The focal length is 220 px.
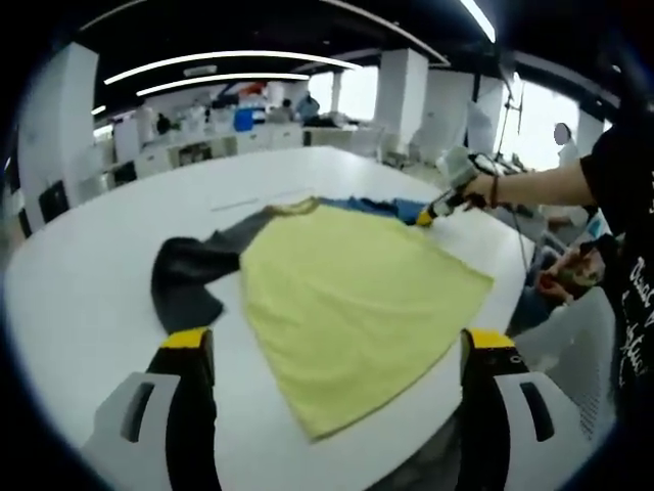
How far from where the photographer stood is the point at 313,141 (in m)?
3.599

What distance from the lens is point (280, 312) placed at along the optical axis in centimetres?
25.3

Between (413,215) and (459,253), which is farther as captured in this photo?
(413,215)

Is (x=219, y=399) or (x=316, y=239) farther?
(x=316, y=239)

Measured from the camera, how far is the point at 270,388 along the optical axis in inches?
6.72

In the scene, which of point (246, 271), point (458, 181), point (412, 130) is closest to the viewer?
point (246, 271)

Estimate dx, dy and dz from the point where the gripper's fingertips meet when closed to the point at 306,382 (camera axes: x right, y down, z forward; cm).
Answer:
(-2.6, 9.0, 5.7)

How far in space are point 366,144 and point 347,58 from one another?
4.082 metres

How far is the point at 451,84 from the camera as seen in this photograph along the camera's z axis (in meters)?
3.311

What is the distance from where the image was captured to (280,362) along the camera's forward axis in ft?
0.647

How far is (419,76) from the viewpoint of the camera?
3.235 meters

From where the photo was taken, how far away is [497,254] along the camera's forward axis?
399mm

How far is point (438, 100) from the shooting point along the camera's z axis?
3.706m

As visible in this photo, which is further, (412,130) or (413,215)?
(412,130)

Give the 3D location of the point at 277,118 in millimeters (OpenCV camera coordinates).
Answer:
(-1152, -2429, 3739)

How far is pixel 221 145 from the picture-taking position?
3.588 metres

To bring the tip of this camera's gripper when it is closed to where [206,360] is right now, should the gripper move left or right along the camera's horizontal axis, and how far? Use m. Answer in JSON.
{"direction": "left", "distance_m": 0.055}

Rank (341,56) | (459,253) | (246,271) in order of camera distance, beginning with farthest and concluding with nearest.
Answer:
(341,56), (459,253), (246,271)

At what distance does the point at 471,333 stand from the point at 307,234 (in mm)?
339

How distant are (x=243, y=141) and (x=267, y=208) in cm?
197.0

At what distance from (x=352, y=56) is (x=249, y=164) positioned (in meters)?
5.617

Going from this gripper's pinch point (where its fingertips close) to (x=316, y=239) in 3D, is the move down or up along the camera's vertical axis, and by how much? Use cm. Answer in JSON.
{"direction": "up", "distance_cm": 5.1}

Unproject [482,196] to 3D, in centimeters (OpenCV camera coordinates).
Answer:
(28.5, -8.4, 34.4)

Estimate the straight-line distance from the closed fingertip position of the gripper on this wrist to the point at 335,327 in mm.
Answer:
128

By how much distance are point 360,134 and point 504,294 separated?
2568mm

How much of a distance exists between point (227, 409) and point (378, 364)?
0.164 m

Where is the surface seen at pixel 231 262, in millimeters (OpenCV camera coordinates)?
(-161, 34, 310)
